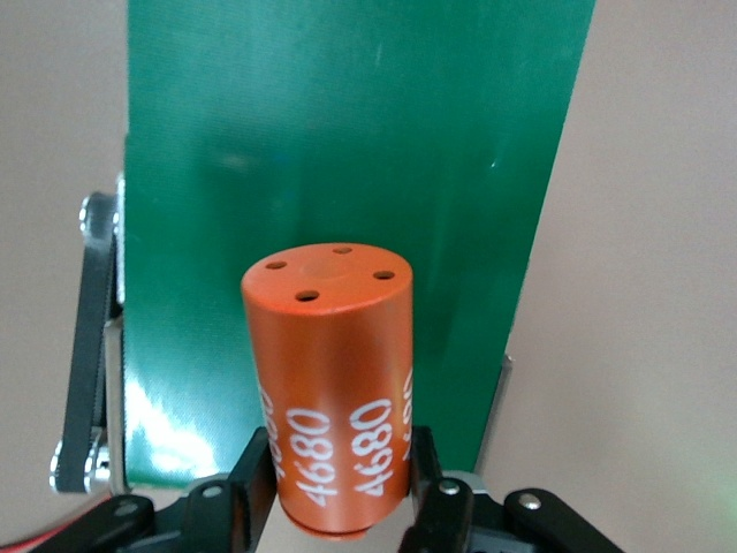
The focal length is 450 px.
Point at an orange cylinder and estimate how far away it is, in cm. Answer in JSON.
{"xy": [334, 392], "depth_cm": 10.7}
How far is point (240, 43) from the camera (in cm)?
13.9
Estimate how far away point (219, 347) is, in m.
0.17
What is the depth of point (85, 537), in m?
0.10
